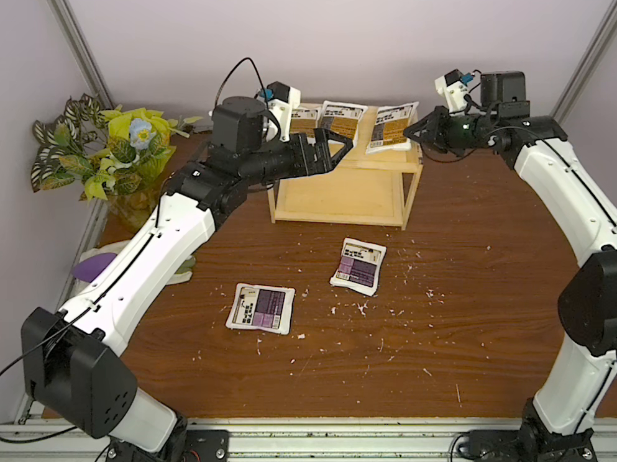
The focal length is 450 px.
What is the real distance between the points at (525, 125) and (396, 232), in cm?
46.4
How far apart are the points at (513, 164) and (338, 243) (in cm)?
47.4
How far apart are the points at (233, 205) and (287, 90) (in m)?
0.216
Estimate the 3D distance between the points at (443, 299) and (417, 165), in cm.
29.0
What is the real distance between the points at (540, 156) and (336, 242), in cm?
52.4
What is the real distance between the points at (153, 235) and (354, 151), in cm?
49.7
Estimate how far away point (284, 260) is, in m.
0.999
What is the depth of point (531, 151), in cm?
60.5
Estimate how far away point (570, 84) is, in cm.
113.6
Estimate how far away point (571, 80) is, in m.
1.134
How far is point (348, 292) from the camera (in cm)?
93.8
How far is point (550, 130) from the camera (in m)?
0.629
